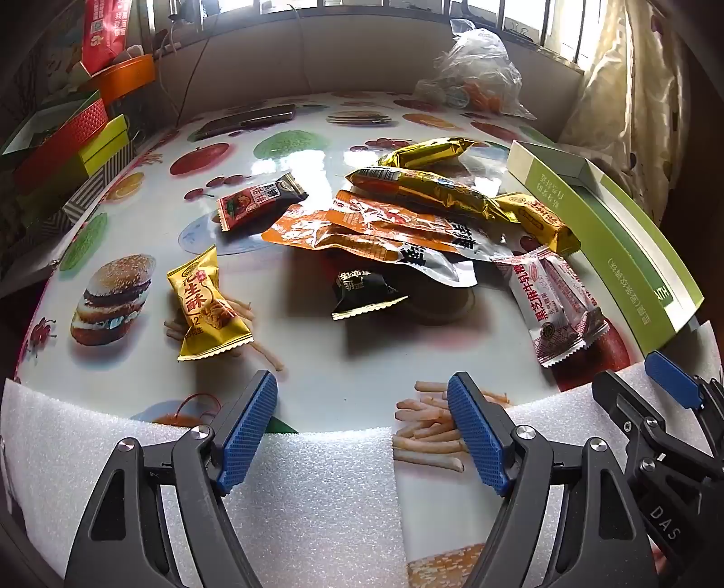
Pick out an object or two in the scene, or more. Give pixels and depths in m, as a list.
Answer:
- tabletop (317, 353): 0.132 m

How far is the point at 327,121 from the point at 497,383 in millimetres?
374

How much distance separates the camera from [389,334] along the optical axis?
0.138m

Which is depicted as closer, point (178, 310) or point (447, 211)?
point (178, 310)

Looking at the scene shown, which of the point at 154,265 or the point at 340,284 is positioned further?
the point at 154,265

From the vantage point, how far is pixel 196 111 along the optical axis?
0.439 metres

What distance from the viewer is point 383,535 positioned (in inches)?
3.10

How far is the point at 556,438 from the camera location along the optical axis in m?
0.097

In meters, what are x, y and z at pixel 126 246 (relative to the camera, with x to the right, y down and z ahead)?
(-0.210, -0.052, 0.180)

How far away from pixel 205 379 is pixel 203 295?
0.043 meters

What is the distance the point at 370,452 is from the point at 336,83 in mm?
666

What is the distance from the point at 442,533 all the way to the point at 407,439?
0.047 meters

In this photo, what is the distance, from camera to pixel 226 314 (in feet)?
0.414

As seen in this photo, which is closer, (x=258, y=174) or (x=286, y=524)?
(x=286, y=524)

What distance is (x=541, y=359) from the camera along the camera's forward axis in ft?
0.406

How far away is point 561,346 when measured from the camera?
123mm

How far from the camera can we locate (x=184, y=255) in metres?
0.170

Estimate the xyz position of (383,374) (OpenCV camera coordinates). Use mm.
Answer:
(11, 33, 126)
